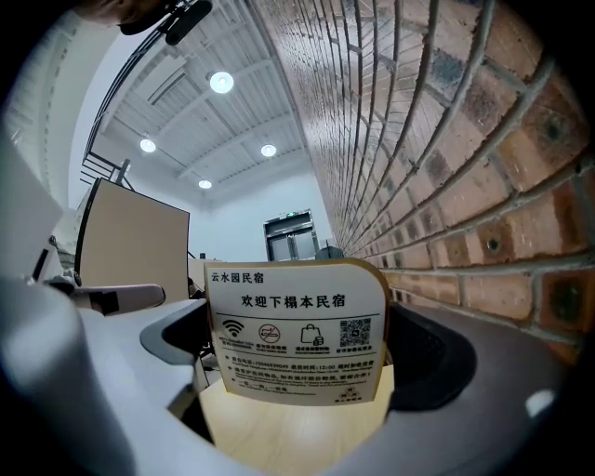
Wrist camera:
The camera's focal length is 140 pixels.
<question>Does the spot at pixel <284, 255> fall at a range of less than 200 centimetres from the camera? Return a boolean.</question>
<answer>False</answer>
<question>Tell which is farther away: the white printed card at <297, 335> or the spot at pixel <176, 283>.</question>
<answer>spot at pixel <176, 283></answer>
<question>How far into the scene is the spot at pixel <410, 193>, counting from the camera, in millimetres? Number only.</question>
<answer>218</answer>
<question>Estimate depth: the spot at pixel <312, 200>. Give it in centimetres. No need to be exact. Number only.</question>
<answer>496</answer>
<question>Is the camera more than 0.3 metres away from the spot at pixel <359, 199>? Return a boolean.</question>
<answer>True</answer>
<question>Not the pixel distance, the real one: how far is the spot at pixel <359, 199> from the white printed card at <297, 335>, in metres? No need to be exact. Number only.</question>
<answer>0.62</answer>
